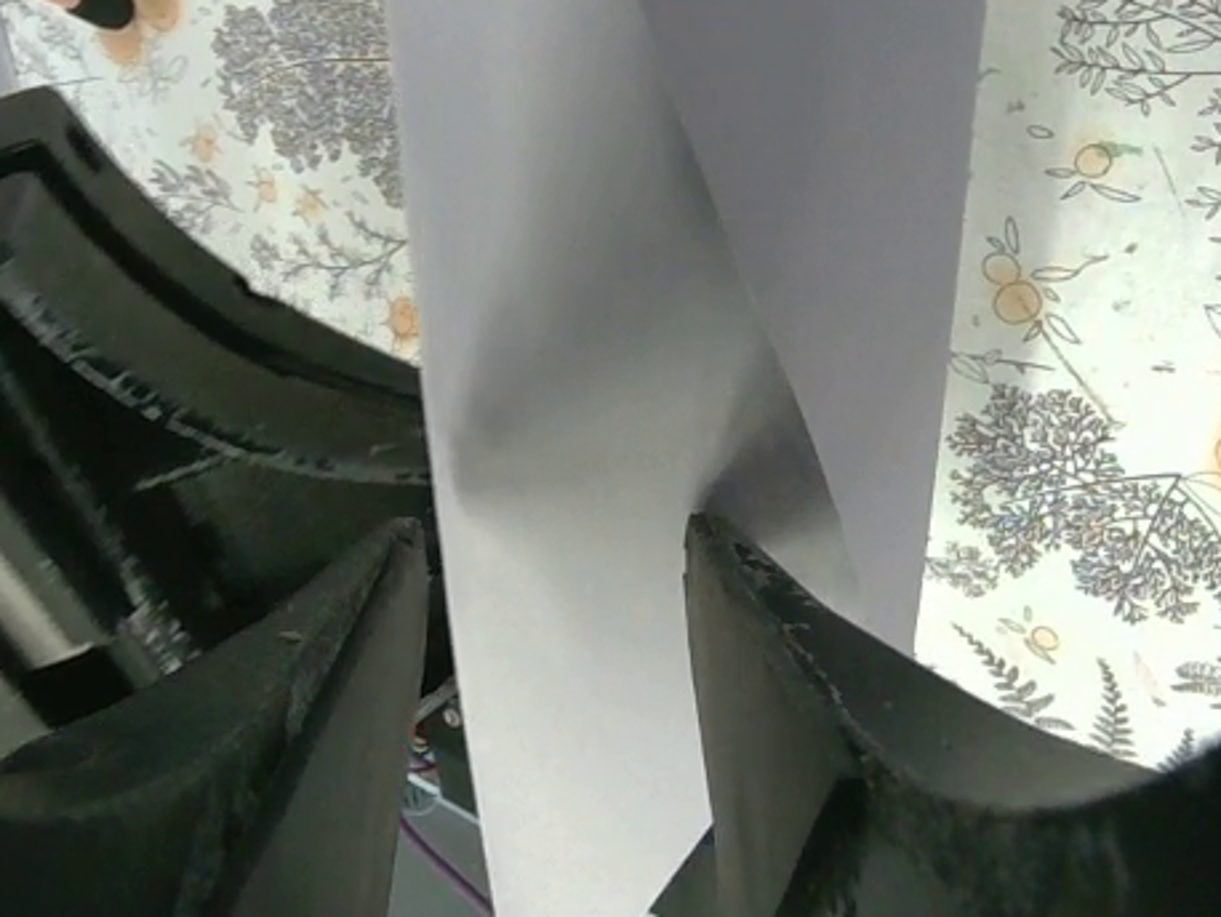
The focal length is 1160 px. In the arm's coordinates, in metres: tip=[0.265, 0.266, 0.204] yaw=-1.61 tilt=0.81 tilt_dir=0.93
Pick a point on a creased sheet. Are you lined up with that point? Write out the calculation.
Creased sheet: pixel (609, 401)
Going straight down, the gripper lands at: (1086, 205)
Error right in the picture ≈ -0.002 m
Error up in the picture ≈ 0.015 m, ignoring height (the point only appears below the landing spot because of the viewpoint)
Picture right, in the arm's axes = (cos(yaw), sin(yaw)) = (cos(-1.61), sin(-1.61)) = (-0.039, -0.999)
Picture up, in the arm's axes = (-sin(yaw), cos(yaw)) = (0.999, -0.039)
Move = error right × picture right + error up × picture up = -0.002 × (-0.039, -0.999) + 0.015 × (0.999, -0.039) = (0.015, 0.001) m
Goal = tip + move = (0.265, 0.266) + (0.015, 0.001) = (0.280, 0.267) m
Length of the move = √(0.015² + 0.001²) = 0.015 m
Lined up (within 0.02 m)? 0.015 < 0.02, so yes
